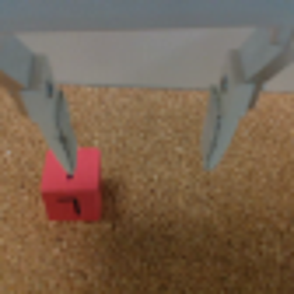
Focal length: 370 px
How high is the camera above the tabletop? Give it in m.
It's 0.220m up.
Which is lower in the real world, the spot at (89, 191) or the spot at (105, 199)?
The spot at (105, 199) is lower.
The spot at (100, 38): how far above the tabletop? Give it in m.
It's 0.043m up.
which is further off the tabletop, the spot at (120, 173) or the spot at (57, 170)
The spot at (57, 170) is higher.
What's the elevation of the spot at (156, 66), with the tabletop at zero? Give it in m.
It's 0.019m up.
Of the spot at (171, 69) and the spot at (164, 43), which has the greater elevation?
It's the spot at (164, 43).
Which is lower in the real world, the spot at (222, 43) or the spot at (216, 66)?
The spot at (216, 66) is lower.
